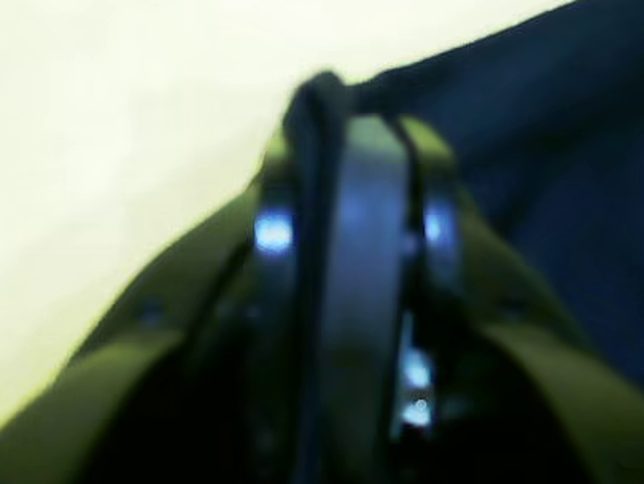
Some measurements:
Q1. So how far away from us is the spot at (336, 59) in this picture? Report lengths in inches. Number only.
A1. 5

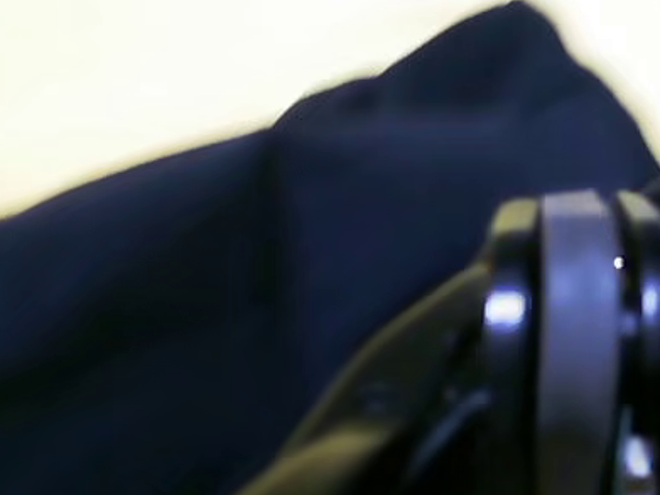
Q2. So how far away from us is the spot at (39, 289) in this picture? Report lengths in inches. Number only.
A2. 9

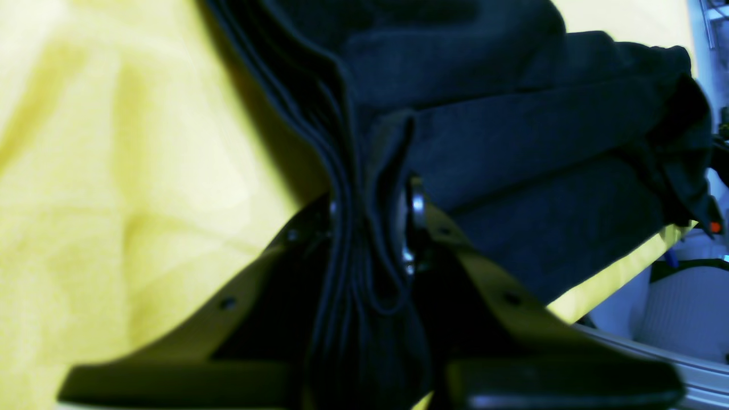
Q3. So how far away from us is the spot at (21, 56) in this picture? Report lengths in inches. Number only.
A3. 3

